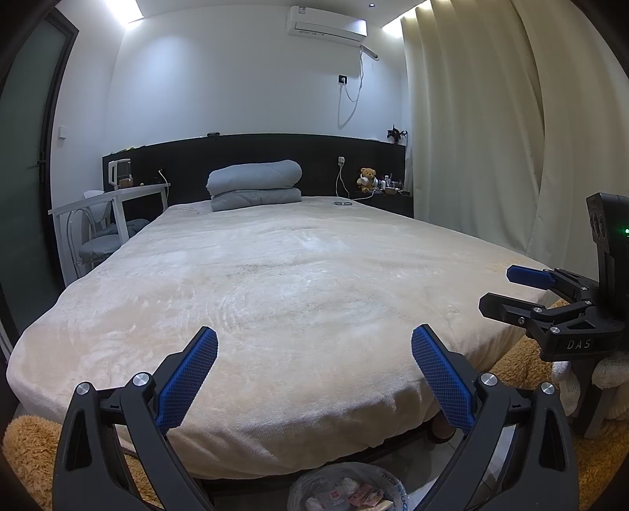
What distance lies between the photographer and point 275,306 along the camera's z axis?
1.342ft

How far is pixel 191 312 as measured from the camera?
0.38 meters

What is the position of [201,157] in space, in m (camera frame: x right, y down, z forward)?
(-0.983, -0.902, 1.792)

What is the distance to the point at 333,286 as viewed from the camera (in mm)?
459

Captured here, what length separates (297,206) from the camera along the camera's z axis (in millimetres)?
1538

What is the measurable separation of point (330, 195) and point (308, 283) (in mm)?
1910

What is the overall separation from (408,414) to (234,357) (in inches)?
10.61

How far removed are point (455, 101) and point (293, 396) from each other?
210.0cm

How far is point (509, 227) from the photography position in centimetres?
112.0

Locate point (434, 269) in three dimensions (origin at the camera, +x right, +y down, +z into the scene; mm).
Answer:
(307, 19, 575)

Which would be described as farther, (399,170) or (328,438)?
(399,170)

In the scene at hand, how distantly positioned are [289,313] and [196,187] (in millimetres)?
1903

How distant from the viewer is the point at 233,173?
1567 mm

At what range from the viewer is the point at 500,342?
35.9 cm

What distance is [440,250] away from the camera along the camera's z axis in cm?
71.9

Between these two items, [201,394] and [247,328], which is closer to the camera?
[201,394]

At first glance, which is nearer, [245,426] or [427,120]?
[245,426]
